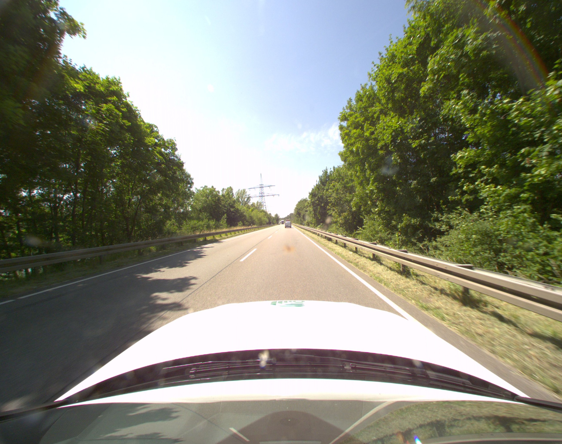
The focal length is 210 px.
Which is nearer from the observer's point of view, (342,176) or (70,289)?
(70,289)

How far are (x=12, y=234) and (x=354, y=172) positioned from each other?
19.3m

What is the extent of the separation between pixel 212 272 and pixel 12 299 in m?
4.08

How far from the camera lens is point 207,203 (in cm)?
4204

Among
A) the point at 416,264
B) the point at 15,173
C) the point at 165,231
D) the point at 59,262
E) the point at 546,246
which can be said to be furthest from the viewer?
the point at 165,231

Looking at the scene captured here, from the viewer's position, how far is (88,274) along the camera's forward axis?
6478 millimetres

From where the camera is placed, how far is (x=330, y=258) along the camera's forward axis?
8.54m

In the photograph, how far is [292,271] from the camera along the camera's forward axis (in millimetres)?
6400

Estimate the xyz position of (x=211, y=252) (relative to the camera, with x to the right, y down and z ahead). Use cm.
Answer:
(-389, 164, 1108)

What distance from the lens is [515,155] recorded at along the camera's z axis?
6054 millimetres

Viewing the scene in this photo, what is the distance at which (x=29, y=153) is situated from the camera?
270 inches

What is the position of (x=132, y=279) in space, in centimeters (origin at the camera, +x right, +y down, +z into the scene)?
(-422, 159, 581)

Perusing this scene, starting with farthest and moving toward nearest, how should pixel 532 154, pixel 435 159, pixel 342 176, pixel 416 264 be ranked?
pixel 342 176 > pixel 435 159 > pixel 532 154 > pixel 416 264

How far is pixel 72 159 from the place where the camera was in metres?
7.56

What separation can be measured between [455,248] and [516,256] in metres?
1.95

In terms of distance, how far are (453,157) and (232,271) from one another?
28.1ft

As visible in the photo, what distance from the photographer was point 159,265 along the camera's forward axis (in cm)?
778

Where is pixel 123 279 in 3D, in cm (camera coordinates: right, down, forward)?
(-447, 162, 582)

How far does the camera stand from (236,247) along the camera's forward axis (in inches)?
515

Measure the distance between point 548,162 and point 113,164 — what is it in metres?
13.9

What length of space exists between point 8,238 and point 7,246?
15.0 inches

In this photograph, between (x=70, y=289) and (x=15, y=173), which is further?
(x=15, y=173)

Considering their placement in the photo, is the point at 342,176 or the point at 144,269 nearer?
the point at 144,269
